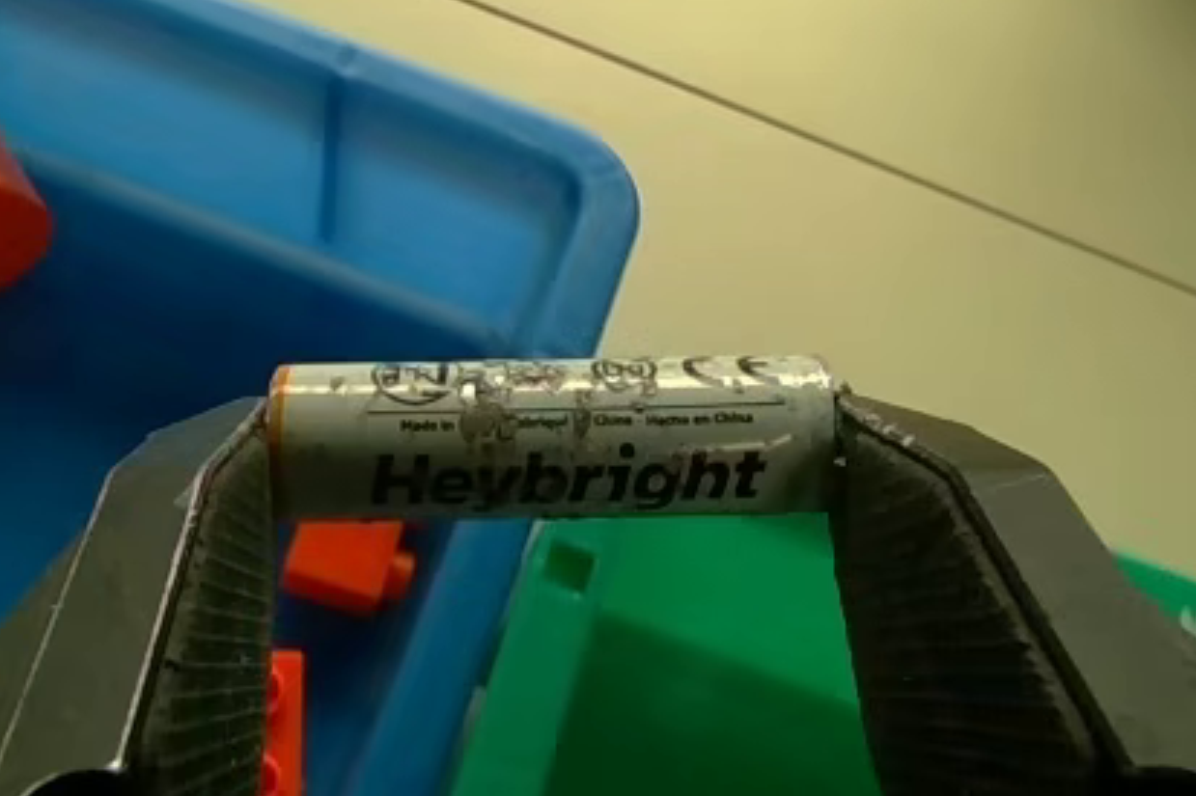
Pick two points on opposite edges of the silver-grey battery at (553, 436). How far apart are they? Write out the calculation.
Actual size: about 1.3 cm
Opposite edges: (552, 359), (555, 512)
Size in the image = sqrt((555 - 552)^2 + (512 - 359)^2) = 153 px
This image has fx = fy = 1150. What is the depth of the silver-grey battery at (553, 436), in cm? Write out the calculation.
Depth = focal length * actual size / size in the image = 1150 * 1.3 / 153 = 9.8 cm
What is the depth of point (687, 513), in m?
0.099
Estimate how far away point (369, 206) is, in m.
0.210
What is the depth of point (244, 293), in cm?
22.3
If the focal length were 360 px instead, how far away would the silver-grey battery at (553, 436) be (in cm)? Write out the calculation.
Depth = focal length * actual size / size in the image = 360 * 1.3 / 153 = 3.1 cm
